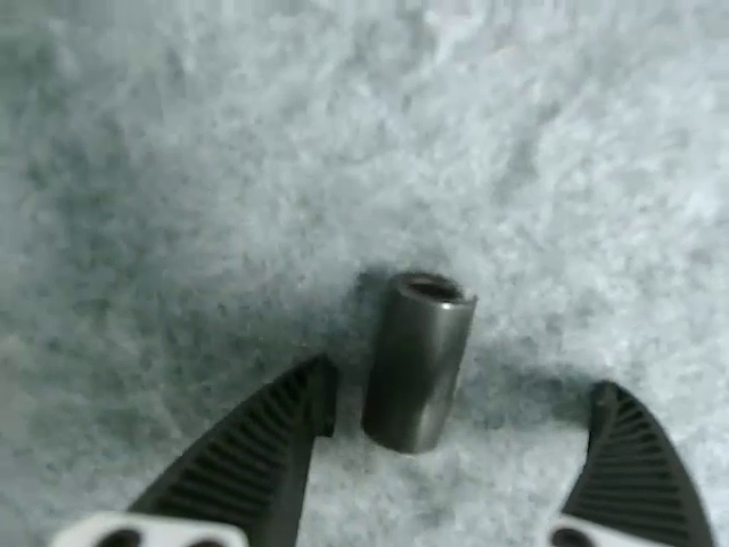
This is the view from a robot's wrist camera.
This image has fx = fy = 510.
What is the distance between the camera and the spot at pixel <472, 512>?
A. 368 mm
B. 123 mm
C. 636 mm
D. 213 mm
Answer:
B
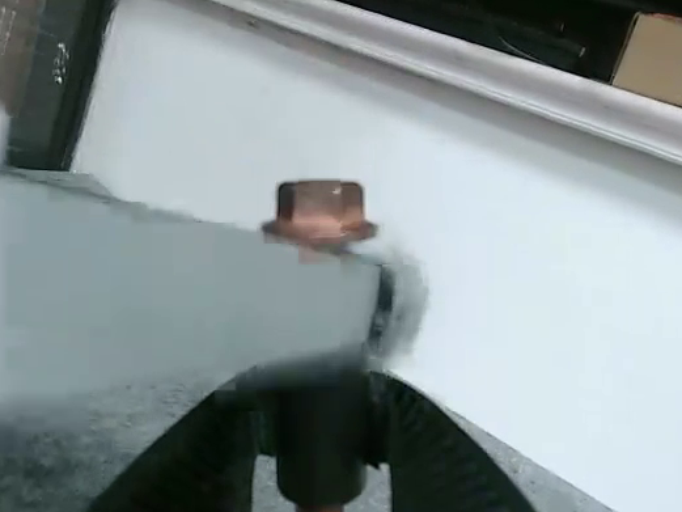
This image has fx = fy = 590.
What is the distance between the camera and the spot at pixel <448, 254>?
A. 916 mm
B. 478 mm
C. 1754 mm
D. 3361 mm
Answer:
B
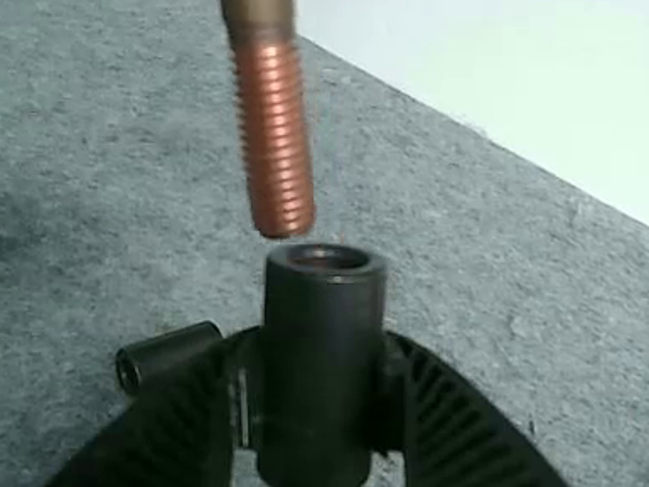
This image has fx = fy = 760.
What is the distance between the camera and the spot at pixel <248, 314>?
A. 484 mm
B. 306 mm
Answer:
B
